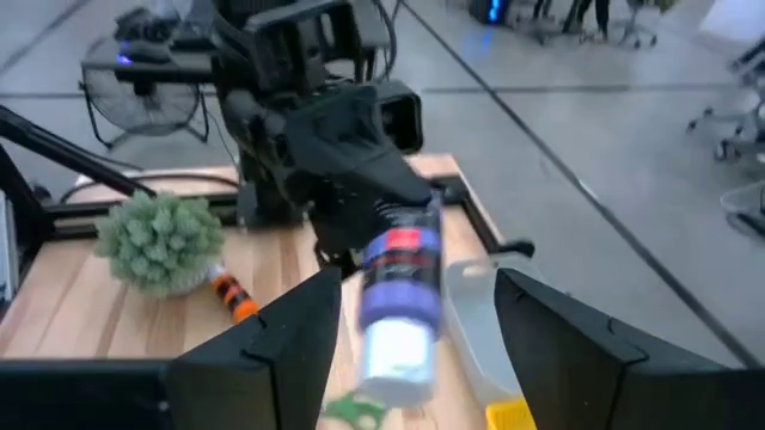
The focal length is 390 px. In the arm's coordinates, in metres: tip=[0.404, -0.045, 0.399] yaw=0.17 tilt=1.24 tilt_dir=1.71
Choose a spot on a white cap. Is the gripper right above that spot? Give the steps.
White cap: at (399, 339)
Where the gripper would land: (403, 351)
Offset right in the picture ≈ 0.000 m
Offset up in the picture ≈ 0.004 m
Picture right, in the arm's axes = (cos(yaw), sin(yaw)) = (cos(0.17), sin(0.17)) = (0.986, 0.169)
Picture up, in the arm's axes = (-sin(yaw), cos(yaw)) = (-0.169, 0.986)
Move = offset right · picture right + offset up · picture up = 0.000 · (0.986, 0.169) + 0.004 · (-0.169, 0.986) = (-0.001, 0.004) m
New position = tip + move = (0.404, -0.045) + (-0.001, 0.004) = (0.403, -0.041) m
Distance to move = √((-0.001)² + 0.004²) = 0.004 m
Lined up (within 0.02 m)? 0.004 < 0.02, so yes
